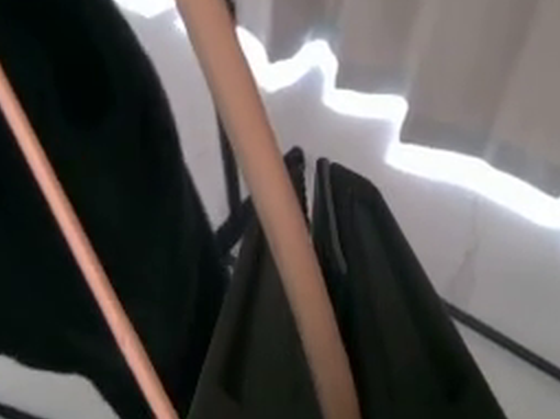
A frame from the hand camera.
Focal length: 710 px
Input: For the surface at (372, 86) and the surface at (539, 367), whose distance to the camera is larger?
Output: The surface at (372, 86).
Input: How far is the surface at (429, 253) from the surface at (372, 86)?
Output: 1.2 feet.
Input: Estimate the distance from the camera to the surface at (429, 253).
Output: 4.2 feet.
